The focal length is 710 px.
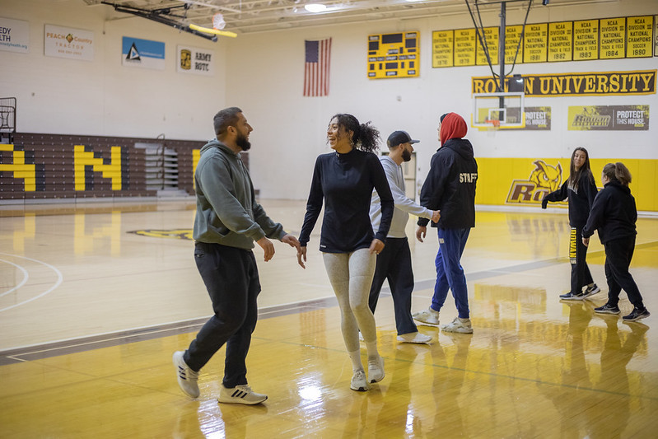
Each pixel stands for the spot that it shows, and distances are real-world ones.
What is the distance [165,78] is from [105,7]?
3.84m

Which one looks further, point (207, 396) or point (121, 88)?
point (121, 88)

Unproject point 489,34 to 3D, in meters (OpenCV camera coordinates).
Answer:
(5.93, -6.85, 26.41)

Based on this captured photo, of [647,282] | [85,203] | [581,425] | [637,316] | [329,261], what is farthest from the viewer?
[85,203]

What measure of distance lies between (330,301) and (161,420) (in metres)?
4.23

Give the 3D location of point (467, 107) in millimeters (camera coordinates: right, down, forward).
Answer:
(5246, -4247, 27094)

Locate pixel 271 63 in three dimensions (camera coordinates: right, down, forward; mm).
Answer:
(-2607, -7039, 32312)

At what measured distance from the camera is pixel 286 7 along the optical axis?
27750mm

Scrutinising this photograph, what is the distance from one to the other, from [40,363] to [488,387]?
130 inches

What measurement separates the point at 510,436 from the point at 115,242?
1132cm

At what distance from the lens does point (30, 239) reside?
14.2 metres

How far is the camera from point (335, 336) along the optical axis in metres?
6.48

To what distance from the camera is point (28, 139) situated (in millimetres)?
25734

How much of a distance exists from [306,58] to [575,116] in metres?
11.9

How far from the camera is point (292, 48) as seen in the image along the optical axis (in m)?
31.6

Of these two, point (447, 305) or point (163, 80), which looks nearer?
point (447, 305)

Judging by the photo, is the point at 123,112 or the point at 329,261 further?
the point at 123,112

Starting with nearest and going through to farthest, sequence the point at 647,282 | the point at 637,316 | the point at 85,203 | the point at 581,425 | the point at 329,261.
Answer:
the point at 581,425 → the point at 329,261 → the point at 637,316 → the point at 647,282 → the point at 85,203

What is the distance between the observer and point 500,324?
23.4 feet

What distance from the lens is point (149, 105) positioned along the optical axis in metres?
30.5

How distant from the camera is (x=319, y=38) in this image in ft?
101

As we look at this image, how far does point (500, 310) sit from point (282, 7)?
866 inches

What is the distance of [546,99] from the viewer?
25.6 meters
